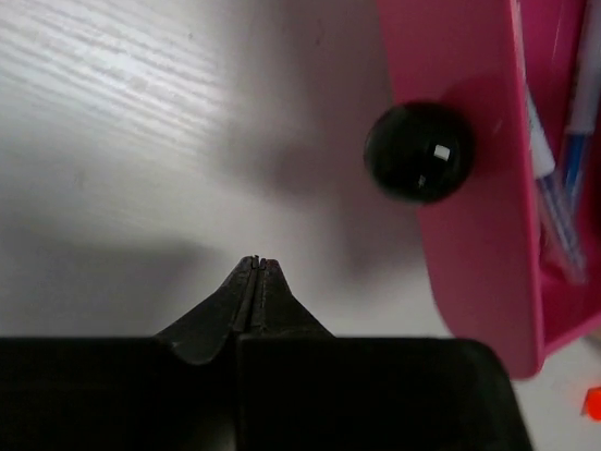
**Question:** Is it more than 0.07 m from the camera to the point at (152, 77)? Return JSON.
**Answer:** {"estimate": true}

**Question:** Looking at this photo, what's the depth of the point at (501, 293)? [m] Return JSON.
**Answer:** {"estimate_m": 0.14}

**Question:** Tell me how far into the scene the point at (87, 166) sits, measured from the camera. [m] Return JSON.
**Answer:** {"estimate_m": 0.16}

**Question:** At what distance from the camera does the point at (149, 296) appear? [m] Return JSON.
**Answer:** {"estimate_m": 0.18}

